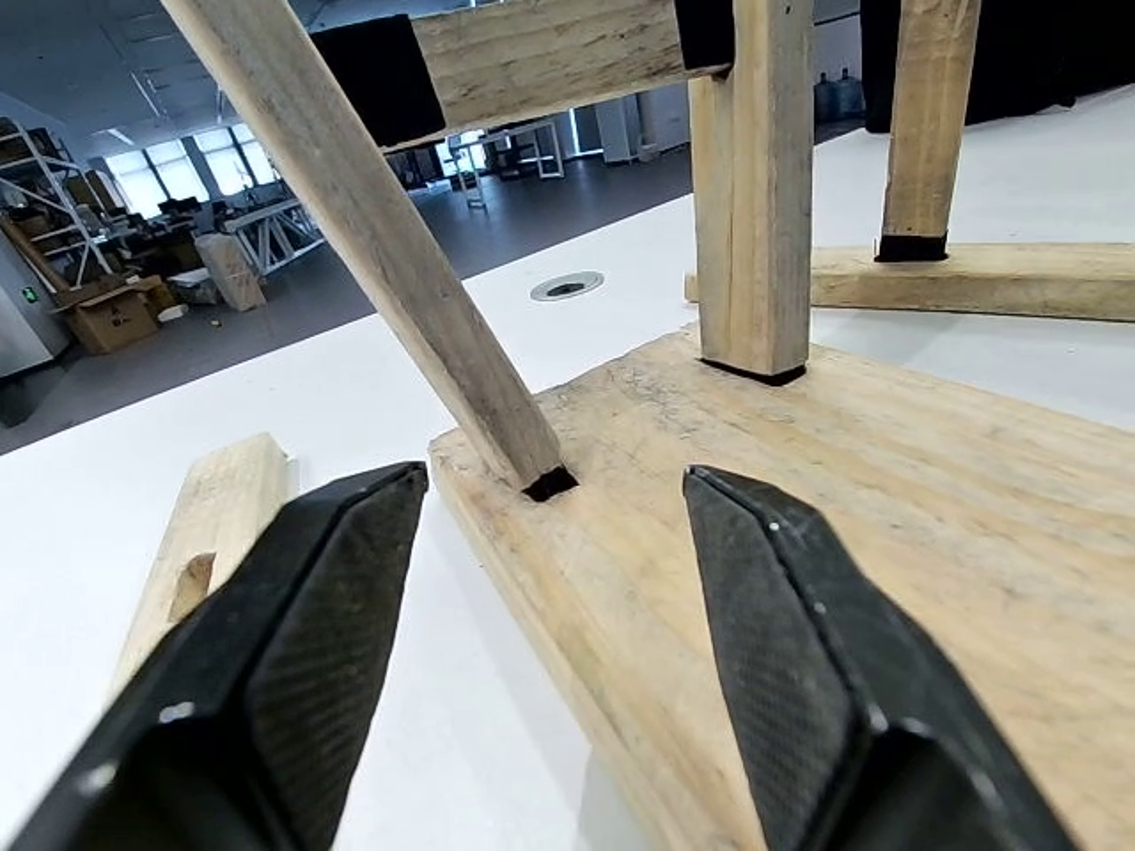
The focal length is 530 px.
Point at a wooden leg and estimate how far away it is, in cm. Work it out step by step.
Position in the image: (751, 114)
Endpoints: (696, 188), (811, 188)
Span in the image = 811 - 696 = 115 px
Physical span: about 3.8 cm
Depth = focal length * physical span / span in the image = 530 * 3.8 / 115 = 17.5 cm
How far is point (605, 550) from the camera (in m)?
0.138
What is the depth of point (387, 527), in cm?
8.2
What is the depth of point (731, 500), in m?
0.076
